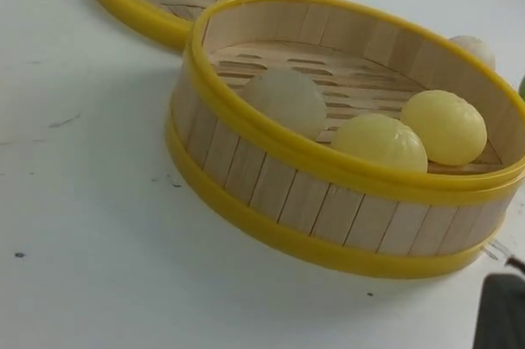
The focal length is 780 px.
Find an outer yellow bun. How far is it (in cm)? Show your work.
Pixel: (445, 122)
Edges: (422, 92), (472, 160)
Size in the image = √((472 - 422)² + (160 - 92)²) = 84 px
True size ≈ 5.3 cm
Depth = focal length · true size / size in the image = 780 · 5.3 / 84 = 49.2 cm
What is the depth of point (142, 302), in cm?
36.5
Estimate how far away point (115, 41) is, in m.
0.573
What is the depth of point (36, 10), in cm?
57.9
